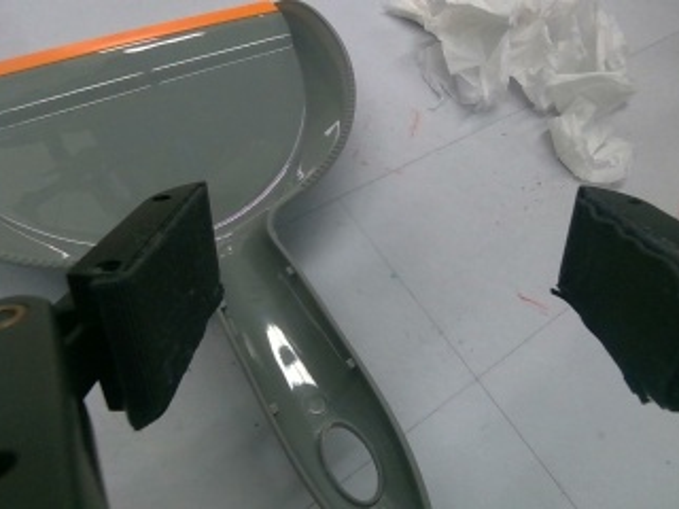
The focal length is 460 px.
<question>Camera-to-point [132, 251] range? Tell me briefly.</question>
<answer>Point [132, 251] appears at a camera distance of 7.7 centimetres.</answer>
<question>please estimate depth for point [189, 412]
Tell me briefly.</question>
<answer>The z-distance from the camera to point [189, 412] is 14.5 centimetres.</answer>
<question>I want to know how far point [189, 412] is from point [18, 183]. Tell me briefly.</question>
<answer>From point [189, 412] to point [18, 183] it is 11.2 centimetres.</answer>
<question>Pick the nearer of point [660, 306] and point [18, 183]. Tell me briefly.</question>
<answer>Of point [660, 306] and point [18, 183], nearest the camera position is point [660, 306].</answer>
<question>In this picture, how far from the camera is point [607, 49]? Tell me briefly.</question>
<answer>In camera coordinates, point [607, 49] has a depth of 24.1 centimetres.</answer>
